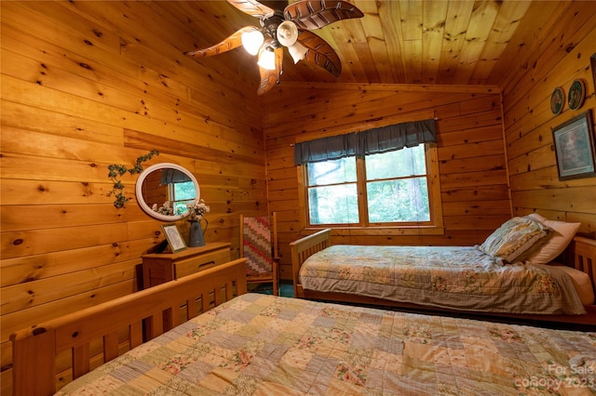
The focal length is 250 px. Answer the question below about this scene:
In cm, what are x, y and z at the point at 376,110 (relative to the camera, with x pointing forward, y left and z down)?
(335, -107, -120)

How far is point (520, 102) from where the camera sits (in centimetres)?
237

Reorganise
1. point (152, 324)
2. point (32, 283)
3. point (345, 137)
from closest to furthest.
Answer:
point (152, 324) < point (32, 283) < point (345, 137)

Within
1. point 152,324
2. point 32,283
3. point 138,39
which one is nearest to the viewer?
point 152,324

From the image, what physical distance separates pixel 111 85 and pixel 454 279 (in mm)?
3126

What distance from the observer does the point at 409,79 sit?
3039mm

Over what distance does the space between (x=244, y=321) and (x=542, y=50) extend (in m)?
2.89

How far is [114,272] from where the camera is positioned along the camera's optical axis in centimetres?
199

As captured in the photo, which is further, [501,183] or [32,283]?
[501,183]

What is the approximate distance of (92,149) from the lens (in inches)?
74.9

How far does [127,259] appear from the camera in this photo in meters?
2.08

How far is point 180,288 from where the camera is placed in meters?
1.28

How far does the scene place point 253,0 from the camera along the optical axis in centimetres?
132

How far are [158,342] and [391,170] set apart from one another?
3073 millimetres

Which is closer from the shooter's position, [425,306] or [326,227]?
[425,306]

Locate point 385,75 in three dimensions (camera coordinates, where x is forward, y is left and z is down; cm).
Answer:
(304, -108, -152)

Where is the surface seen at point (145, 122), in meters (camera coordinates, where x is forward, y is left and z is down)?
(2.31, 1.43, -0.71)

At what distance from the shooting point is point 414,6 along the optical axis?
69.4 inches

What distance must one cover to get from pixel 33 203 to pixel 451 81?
4009 mm

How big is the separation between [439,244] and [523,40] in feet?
6.96

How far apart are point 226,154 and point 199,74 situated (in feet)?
3.22

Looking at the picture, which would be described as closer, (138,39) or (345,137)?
(138,39)

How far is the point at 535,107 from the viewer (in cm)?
209
